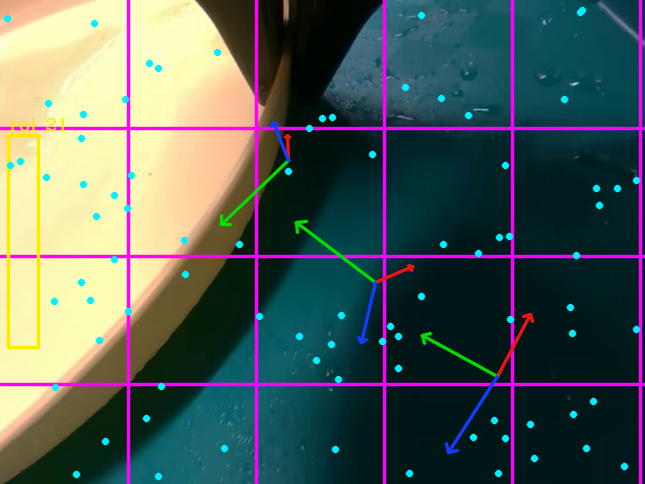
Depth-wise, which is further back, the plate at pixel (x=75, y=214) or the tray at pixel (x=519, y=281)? the plate
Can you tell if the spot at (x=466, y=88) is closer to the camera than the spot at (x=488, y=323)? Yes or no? no
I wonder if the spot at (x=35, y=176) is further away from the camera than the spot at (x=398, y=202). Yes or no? yes
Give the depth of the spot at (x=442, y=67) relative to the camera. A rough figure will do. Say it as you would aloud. ten centimetres
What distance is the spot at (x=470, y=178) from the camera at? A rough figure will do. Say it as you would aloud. eight centimetres
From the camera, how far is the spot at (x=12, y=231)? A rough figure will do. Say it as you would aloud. ten centimetres
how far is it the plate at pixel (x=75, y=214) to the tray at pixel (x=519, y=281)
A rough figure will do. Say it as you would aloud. nine centimetres
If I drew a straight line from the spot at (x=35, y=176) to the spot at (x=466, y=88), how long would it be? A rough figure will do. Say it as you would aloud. eleven centimetres
